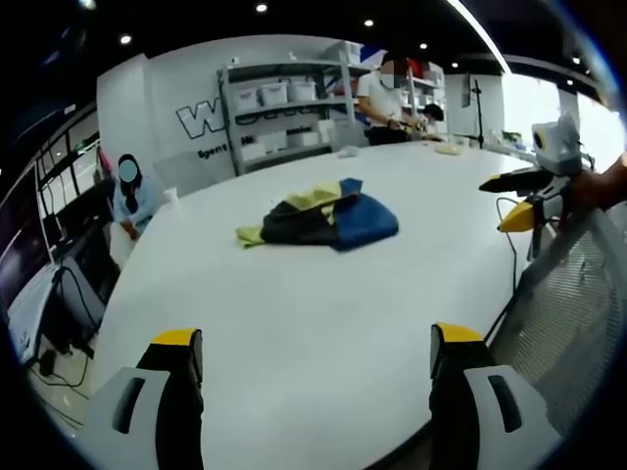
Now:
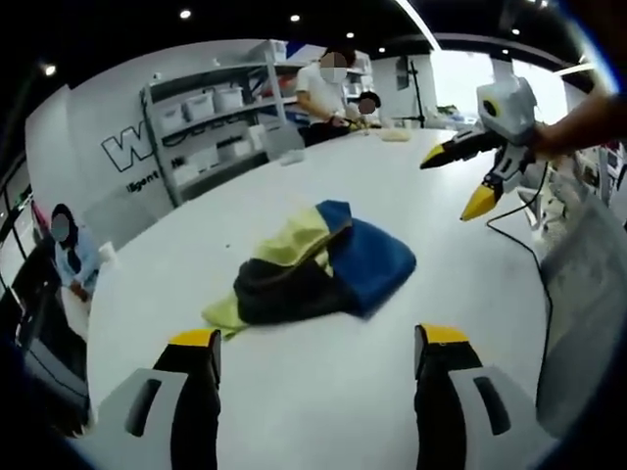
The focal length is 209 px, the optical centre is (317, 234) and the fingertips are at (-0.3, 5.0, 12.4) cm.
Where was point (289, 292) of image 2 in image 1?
[297, 226]
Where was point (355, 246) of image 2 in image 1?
[355, 208]
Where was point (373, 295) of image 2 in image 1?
[353, 240]
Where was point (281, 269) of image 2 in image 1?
[297, 210]
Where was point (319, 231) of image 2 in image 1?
[333, 194]
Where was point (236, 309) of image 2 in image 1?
[259, 232]
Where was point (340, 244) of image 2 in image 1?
[346, 206]
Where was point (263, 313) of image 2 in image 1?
[276, 235]
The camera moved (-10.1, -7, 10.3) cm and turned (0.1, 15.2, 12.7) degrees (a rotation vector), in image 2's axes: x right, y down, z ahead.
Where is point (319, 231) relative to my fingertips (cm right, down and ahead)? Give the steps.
Same point in image 1: (333, 194)
Lens distortion: small
Corrected for the turn = (333, 194) rotated by (-0.1, -15.2, -12.7) degrees = (268, 197)
Parallax in x = 268 − 319 = -51 px
Pixels from centre = 268 − 317 = -49 px
Depth = (focal length × move right − pixels from centre × move ahead) ÷ parallax = (209 × (-10.1) − (-49) × 10.3) ÷ (-51) = (-2110.9 − (-504.7)) ÷ (-51) = -1606.2 ÷ (-51) = 31.5 cm
Right of the camera = (x − centre x) × depth ÷ focal length = (319 − 317) × 31.5 ÷ 209 = 0.3 cm
Down from the camera = (y − centre y) × depth ÷ focal length = (231 − 234) × 31.5 ÷ 209 = -0.5 cm
Offset = (right, down, depth) − fingertips = (0.3, -0.5, 31.5) − (-0.3, 5.0, 12.4) = (0.6, -5.5, 19.1) cm
Is that point where the fingertips would close? no
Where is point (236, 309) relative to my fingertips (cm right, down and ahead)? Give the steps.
Same point in image 1: (259, 232)
Lens distortion: too large to triangulate
Estimated depth ≈ 25.1 cm
Right of the camera ≈ -10.8 cm
Down from the camera ≈ 10.0 cm
Offset = (right, down, depth) − fingertips = (-10.8, 10.0, 25.1) − (-0.3, 5.0, 12.4) = (-10.5, 5.0, 12.7) cm
Is that point where the fingertips would close? no
